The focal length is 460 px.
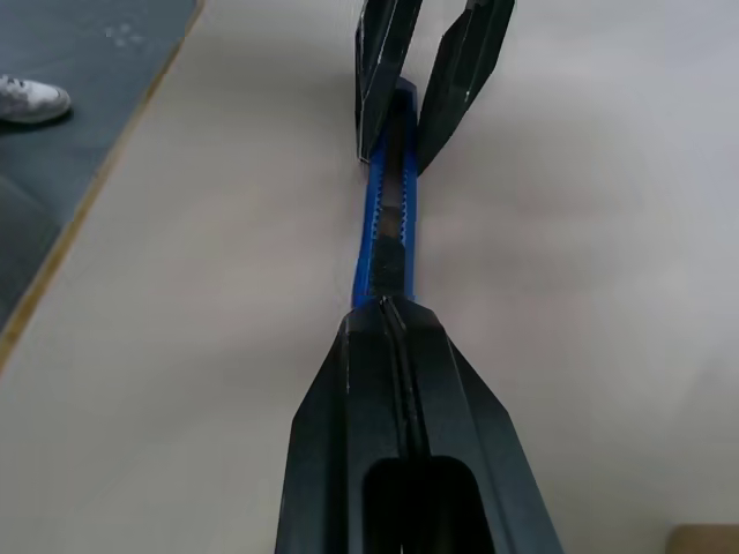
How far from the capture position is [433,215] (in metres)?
0.141

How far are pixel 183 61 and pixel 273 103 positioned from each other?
0.037 m

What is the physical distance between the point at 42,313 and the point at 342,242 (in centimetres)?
7.7

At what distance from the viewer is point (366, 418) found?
0.060 m

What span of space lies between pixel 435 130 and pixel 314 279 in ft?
0.180

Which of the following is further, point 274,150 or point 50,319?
point 274,150

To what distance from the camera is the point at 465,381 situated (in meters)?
0.068

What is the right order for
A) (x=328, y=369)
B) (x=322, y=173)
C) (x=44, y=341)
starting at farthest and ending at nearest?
(x=322, y=173) → (x=44, y=341) → (x=328, y=369)

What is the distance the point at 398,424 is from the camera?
2.39 inches

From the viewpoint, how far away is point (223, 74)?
0.159 meters

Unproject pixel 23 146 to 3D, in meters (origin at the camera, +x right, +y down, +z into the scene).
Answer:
(-0.654, -0.250, 0.866)

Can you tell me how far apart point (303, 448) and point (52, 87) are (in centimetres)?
110.0

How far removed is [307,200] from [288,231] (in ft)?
0.041

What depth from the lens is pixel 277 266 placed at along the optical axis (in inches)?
4.86

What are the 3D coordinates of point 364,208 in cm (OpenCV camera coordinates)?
(0.0, -2.0, 13.6)

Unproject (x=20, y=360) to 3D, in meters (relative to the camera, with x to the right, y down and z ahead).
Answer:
(-0.077, 0.019, 0.101)

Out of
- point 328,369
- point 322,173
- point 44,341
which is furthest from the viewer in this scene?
point 322,173

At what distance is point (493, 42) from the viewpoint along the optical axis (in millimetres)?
126

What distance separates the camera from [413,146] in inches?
5.48

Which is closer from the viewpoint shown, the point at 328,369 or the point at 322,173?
the point at 328,369

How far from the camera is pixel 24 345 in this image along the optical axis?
10.3cm
